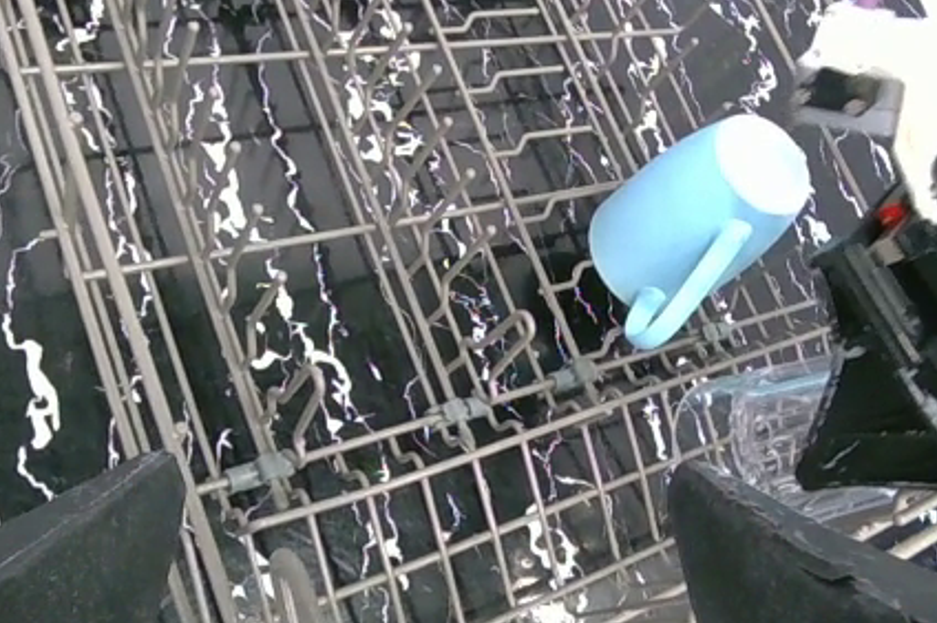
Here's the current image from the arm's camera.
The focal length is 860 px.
1. How far apart are the light blue mug at (706, 208) and the handle at (657, 314) in real space, point to point?
Approx. 6.9 cm
2. The light blue mug, length end to end?
Approx. 12.3 cm
3. For this image, determine the depth of the handle.
Approx. 48.1 cm
4. Find the distance between the rack and the camera.
Approx. 44.2 cm
